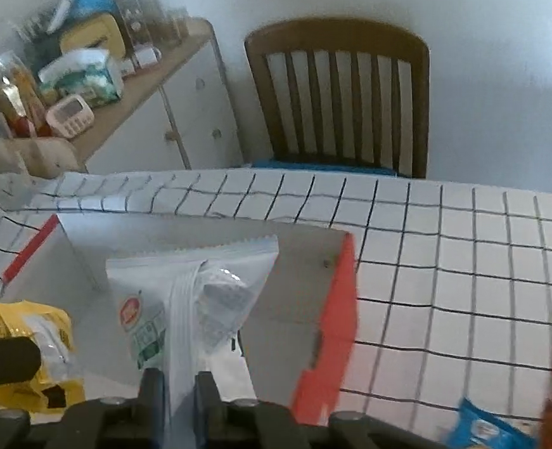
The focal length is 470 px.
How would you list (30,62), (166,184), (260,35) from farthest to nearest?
(260,35) > (30,62) > (166,184)

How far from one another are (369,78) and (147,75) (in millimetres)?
489

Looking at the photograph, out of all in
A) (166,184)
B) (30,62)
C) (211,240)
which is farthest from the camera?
(30,62)

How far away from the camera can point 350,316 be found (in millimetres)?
339

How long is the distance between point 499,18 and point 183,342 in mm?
1059

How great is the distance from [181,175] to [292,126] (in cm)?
64.2

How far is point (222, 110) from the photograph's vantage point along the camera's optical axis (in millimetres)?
1153

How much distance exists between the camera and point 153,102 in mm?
860

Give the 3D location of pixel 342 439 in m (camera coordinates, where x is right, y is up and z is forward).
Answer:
(0.014, -0.039, 0.080)

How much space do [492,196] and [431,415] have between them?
27.1 centimetres

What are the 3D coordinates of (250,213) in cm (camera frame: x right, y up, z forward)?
(-2.9, 1.2, 52.4)

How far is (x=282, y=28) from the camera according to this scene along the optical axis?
1.030 m

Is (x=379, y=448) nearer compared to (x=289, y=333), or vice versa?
(x=379, y=448)

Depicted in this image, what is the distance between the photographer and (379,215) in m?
0.489

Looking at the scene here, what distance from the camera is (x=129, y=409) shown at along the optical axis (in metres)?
0.090

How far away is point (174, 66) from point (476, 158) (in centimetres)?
76.5

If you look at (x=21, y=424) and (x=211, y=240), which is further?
(x=211, y=240)

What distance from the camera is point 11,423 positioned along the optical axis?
2.84 inches

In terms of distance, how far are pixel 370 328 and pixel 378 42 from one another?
0.744 metres

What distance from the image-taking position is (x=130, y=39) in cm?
99.9

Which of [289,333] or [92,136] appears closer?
[289,333]

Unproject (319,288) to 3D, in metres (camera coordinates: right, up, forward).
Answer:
(0.034, -0.049, 0.363)

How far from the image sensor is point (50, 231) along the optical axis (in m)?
0.395
